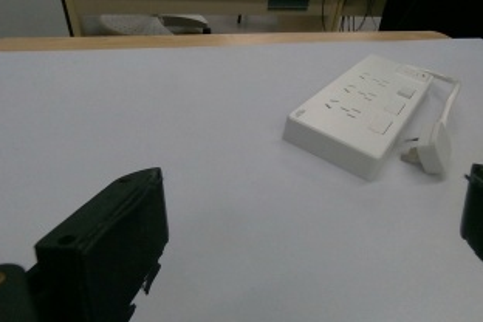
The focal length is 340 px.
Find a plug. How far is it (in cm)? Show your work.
Position in the image: (428, 155)
Edges: (418, 137), (448, 162)
Apparent size = √((448 - 418)² + (162 - 137)²) = 39 px
Physical size ≈ 3.5 cm
Distance = focal length · physical size / apparent size = 340 · 3.5 / 39 = 30.5 cm
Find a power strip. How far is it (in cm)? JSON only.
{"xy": [345, 126], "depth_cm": 28.9}
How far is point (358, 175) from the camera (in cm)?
27.7
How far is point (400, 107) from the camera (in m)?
0.331
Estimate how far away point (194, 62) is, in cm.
39.4
